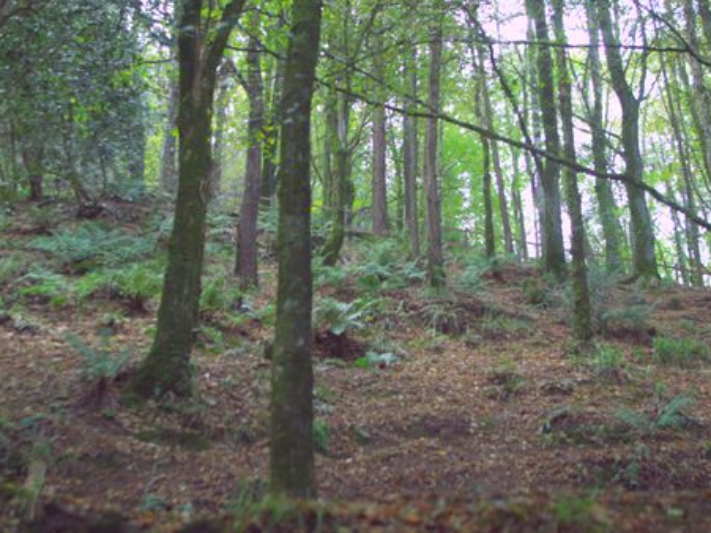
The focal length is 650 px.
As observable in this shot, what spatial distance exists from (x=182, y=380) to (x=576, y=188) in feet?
24.1

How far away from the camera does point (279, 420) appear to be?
4.00 metres

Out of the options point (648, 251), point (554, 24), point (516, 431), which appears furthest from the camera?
point (648, 251)

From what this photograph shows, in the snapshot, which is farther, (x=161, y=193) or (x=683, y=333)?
(x=161, y=193)

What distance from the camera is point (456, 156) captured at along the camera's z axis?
96.5 feet

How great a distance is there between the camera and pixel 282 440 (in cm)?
398

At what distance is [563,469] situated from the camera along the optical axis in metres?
6.32

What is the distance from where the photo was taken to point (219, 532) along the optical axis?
3.32 meters

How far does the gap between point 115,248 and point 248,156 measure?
3165 mm

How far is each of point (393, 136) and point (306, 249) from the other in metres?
22.1

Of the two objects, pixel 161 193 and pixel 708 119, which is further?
pixel 161 193

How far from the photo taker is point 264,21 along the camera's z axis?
7.17 m

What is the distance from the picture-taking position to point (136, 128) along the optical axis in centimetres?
1414

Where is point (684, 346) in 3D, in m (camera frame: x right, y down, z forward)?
(5.35, 1.29, 10.69)

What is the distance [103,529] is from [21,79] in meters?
7.96

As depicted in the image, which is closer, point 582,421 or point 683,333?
point 582,421

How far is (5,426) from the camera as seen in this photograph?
574cm

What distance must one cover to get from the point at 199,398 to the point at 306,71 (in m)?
3.92

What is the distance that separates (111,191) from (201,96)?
401 inches

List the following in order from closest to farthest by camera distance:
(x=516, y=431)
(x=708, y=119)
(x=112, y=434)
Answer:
(x=112, y=434), (x=516, y=431), (x=708, y=119)

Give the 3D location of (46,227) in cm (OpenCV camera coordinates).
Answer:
(-659, -82, 1388)

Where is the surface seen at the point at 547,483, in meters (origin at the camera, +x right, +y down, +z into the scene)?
(1.78, 2.01, 6.07)

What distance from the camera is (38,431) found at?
19.0 ft
